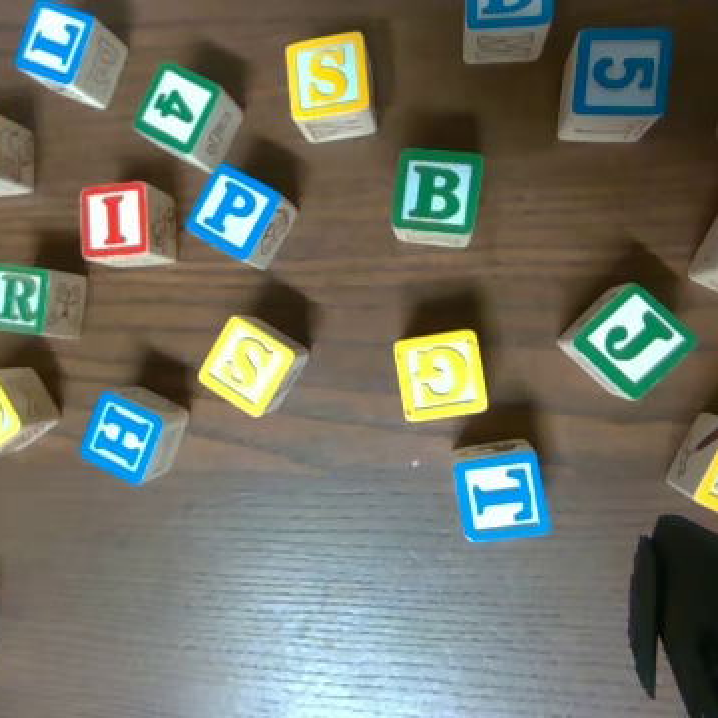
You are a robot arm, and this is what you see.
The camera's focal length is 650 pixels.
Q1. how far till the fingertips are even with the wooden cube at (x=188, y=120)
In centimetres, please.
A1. Approximately 19.9 centimetres.

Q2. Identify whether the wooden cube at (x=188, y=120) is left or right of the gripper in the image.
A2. Should be left.

